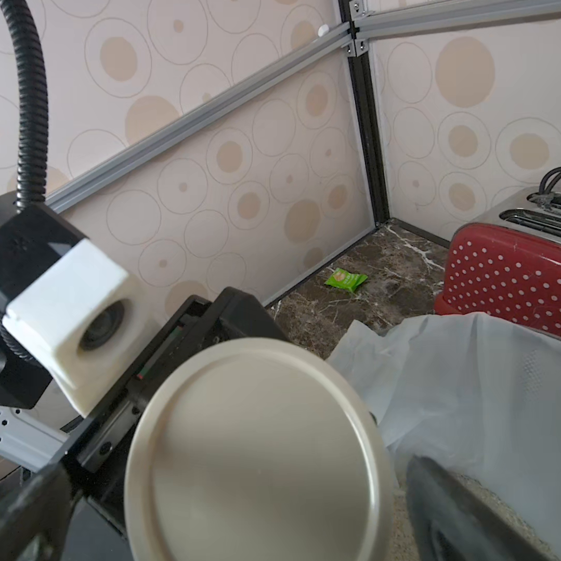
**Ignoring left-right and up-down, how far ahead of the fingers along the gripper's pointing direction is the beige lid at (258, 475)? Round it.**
approx. 0.01 m

